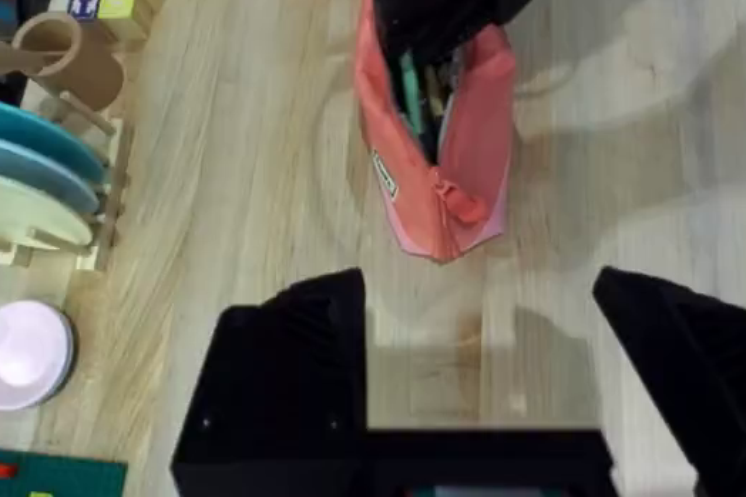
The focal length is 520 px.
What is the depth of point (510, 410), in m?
0.346
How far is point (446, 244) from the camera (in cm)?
33.9
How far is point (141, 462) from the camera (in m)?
0.367
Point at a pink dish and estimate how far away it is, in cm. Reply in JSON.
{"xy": [19, 358], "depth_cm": 38.7}
